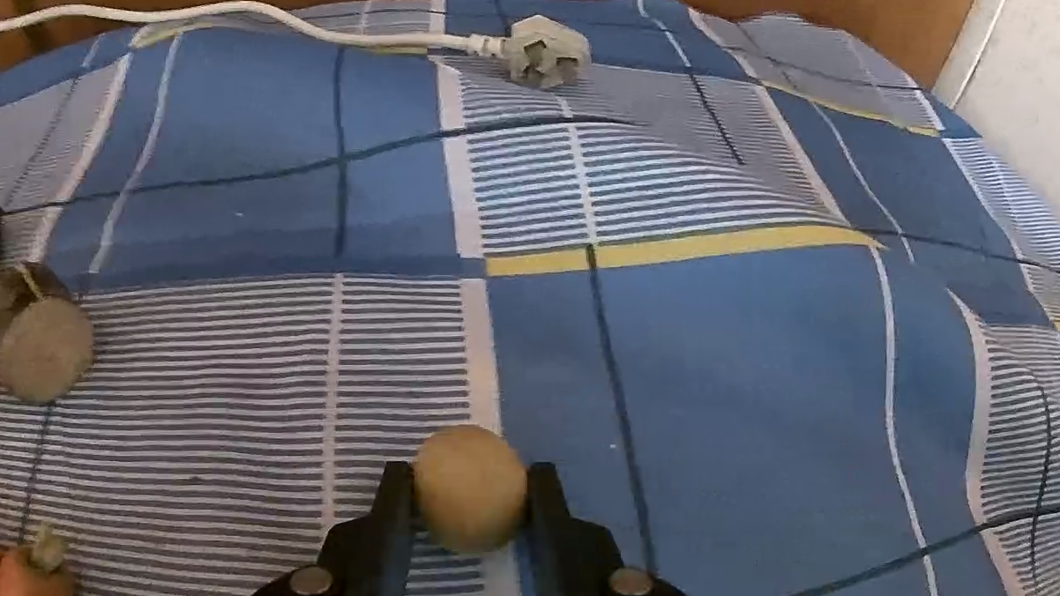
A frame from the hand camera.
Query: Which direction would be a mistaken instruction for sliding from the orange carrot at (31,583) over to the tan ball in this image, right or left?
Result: Left
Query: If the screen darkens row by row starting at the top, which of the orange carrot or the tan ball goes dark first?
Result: The tan ball
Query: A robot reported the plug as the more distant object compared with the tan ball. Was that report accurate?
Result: Yes
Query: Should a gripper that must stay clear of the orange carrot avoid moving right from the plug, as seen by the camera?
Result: No
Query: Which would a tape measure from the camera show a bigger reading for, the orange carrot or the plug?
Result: The plug
